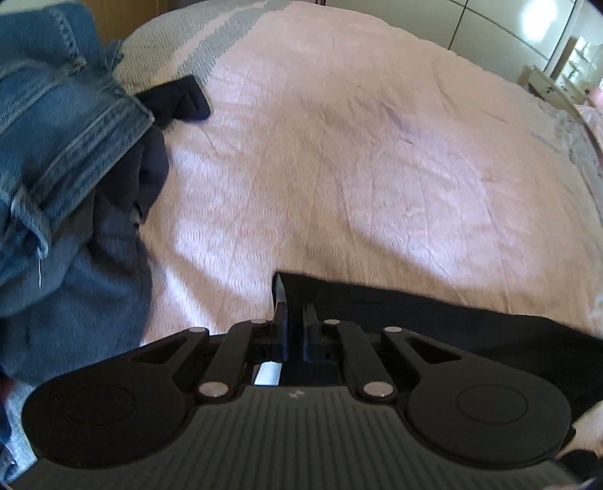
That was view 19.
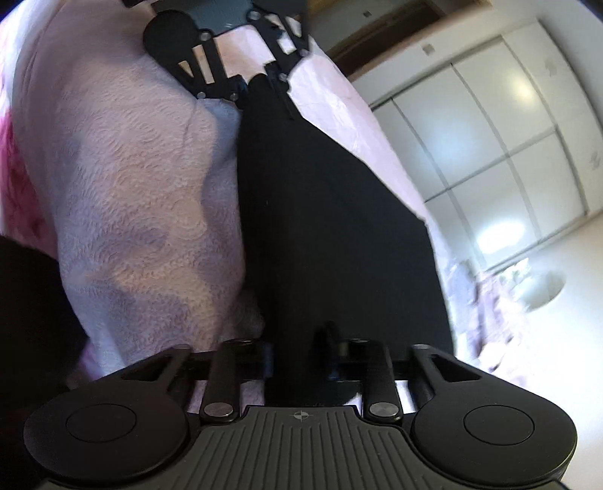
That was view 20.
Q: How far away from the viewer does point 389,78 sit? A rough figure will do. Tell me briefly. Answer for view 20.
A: Maybe 202cm.
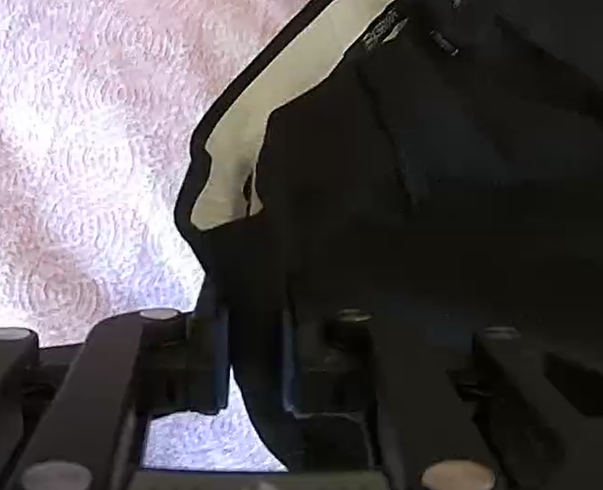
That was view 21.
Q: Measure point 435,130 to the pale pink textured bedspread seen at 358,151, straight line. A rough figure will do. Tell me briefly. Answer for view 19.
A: 17cm
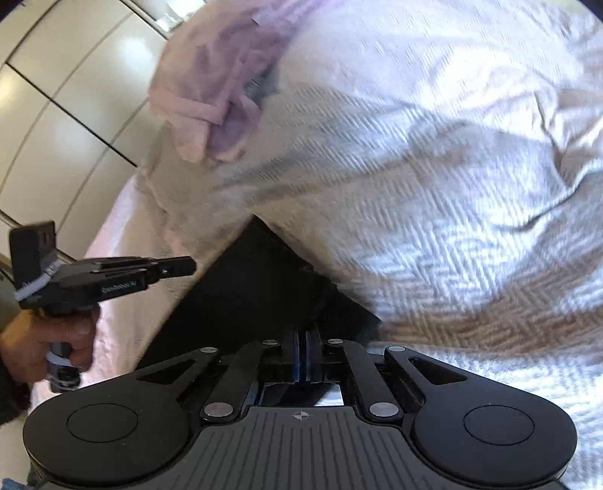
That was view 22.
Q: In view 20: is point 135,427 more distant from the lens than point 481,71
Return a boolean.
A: false
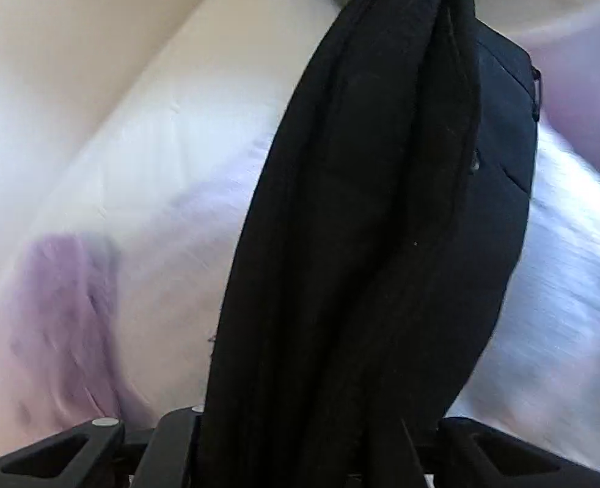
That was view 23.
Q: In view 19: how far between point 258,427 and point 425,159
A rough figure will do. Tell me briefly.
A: 39cm
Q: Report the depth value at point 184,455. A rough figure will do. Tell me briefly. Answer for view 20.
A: Maybe 4cm.
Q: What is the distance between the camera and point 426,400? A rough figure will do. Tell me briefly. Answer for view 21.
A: Somewhere near 8cm.
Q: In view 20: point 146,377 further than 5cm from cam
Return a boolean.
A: true
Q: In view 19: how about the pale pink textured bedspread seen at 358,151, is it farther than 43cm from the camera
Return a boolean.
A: false
